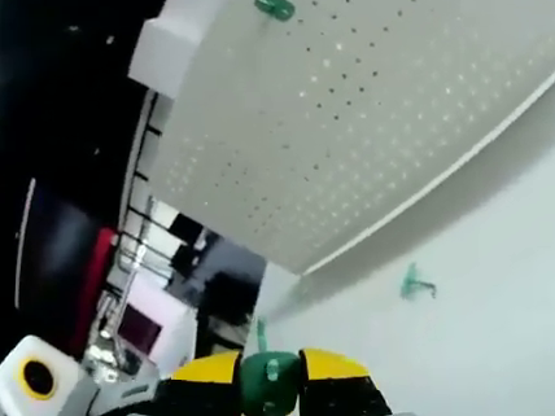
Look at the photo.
Depth ordering question: the spot at 431,130 in front of the spot at 422,318 relative to the camera? Answer yes or no.
no

Length of the straight line joining the spot at 341,285 and the spot at 422,318? A rough figure will do.
Somewhere around 18 cm.

I want to know how far the spot at 173,66 is from the camera. A rough figure will do.
It's 243 cm away.

Tell me whether the spot at 484,171 is closer to the camera than the spot at 284,338. Answer yes or no.
yes

